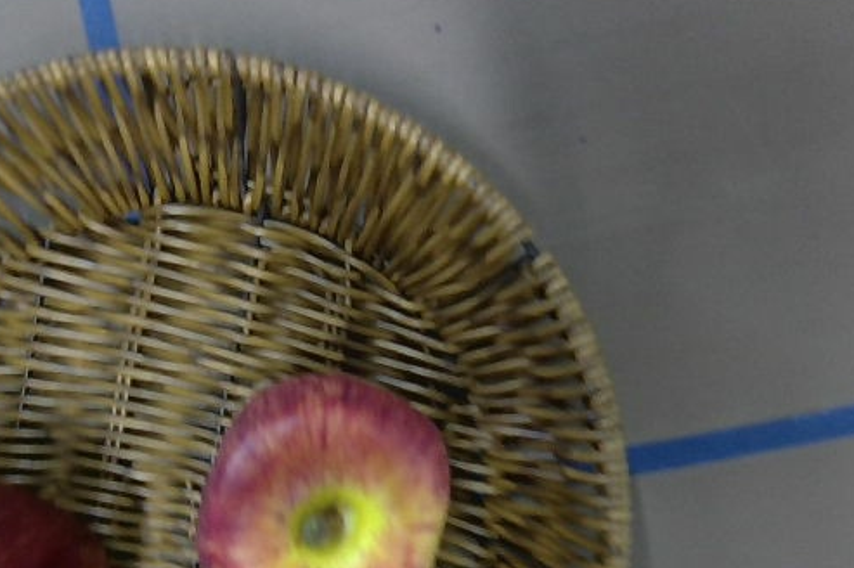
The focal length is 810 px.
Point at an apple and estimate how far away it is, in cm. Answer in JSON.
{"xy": [326, 497], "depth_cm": 19.4}
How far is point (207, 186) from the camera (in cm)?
24.0
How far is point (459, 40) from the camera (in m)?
0.243
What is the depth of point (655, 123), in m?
0.245
